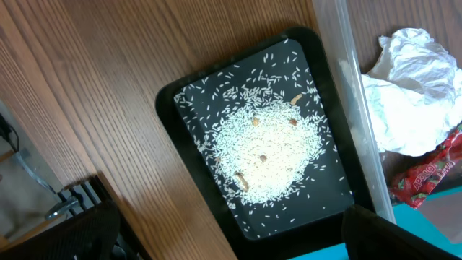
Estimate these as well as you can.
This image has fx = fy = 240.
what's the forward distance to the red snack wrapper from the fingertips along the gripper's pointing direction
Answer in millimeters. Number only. 145
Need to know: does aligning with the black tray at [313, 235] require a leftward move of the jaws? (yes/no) No
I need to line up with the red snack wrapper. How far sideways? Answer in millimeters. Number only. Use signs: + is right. +214
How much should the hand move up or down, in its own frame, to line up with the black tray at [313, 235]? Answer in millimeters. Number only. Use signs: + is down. +206
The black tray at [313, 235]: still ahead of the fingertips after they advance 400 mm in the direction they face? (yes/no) No
